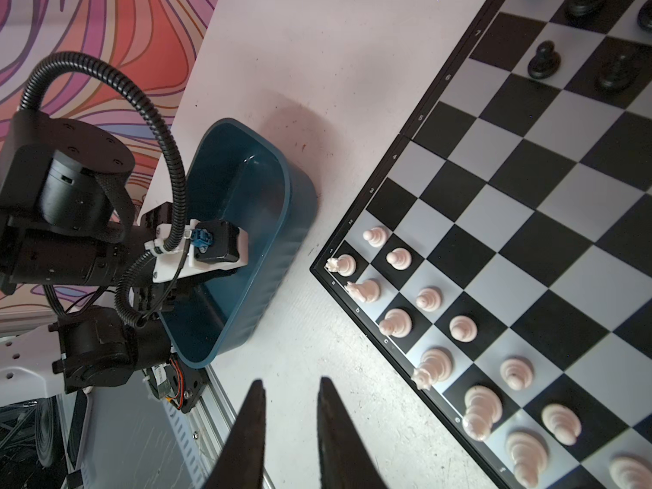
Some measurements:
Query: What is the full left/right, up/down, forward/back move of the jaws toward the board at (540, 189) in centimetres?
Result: right 16.2, then up 2.6, then forward 11.1
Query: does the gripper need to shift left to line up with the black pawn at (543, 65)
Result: No
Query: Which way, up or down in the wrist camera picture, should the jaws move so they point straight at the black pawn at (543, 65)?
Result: up
